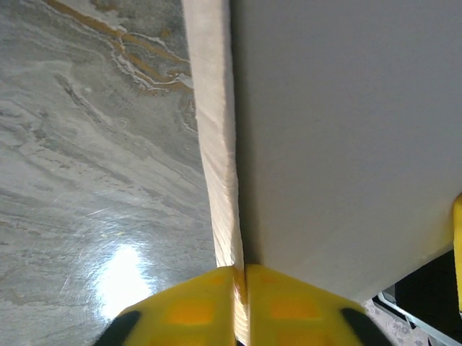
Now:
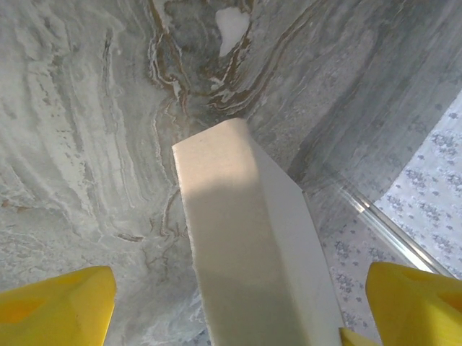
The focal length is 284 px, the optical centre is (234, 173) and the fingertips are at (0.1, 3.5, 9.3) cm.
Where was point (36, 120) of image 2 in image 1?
[71, 182]
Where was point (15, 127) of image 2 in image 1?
[60, 194]
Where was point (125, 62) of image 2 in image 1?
[104, 93]
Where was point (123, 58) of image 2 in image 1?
[99, 92]
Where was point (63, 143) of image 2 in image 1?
[110, 185]
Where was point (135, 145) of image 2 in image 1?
[181, 153]
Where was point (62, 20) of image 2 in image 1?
[5, 100]
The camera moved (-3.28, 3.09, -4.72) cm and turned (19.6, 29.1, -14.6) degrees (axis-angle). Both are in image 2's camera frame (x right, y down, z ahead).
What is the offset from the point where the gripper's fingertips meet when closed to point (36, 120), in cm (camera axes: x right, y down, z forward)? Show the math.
In image 1: (71, 182)
Lens distortion: small
With the camera's turn undone = (71, 182) rotated by (-19.6, -29.1, 14.6) degrees = (-274, 224)
Disparity in x = -274 − 36 = -310 px
Pixels from centre = -274 − 234 = -508 px
Depth = (focal length × move right − pixels from centre × move ahead) ÷ disparity = (284 × (-3.28) − (-508) × (-4.72)) ÷ (-310) = (-931.52 − 2397.76) ÷ (-310) = -3329.28 ÷ (-310) = 10.7 cm
Right of the camera = (x − centre x) × depth ÷ focal length = (36 − 234) × 10.7 ÷ 284 = -7.5 cm
Down from the camera = (y − centre y) × depth ÷ focal length = (120 − 173) × 10.7 ÷ 284 = -2.0 cm
Offset = (right, down, depth) − fingertips = (-7.5, -2.0, 10.7) − (0.1, 3.5, 9.3) = (-7.6, -5.5, 1.4) cm
Would the fingertips close on that exact spot? no
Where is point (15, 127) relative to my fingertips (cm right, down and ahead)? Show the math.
In image 1: (60, 194)
Lens distortion: small
With the camera's turn undone = (60, 194) rotated by (-19.6, -29.1, 14.6) degrees = (-326, 241)
Disparity in x = -326 − 15 = -341 px
Pixels from centre = -326 − 234 = -560 px
Depth = (focal length × move right − pixels from centre × move ahead) ÷ disparity = (284 × (-3.28) − (-560) × (-4.72)) ÷ (-341) = (-931.52 − 2643.2) ÷ (-341) = -3574.72 ÷ (-341) = 10.5 cm
Right of the camera = (x − centre x) × depth ÷ focal length = (15 − 234) × 10.5 ÷ 284 = -8.1 cm
Down from the camera = (y − centre y) × depth ÷ focal length = (127 − 173) × 10.5 ÷ 284 = -1.7 cm
Offset = (right, down, depth) − fingertips = (-8.1, -1.7, 10.5) − (0.1, 3.5, 9.3) = (-8.2, -5.2, 1.2) cm
Would the fingertips close on that exact spot? no
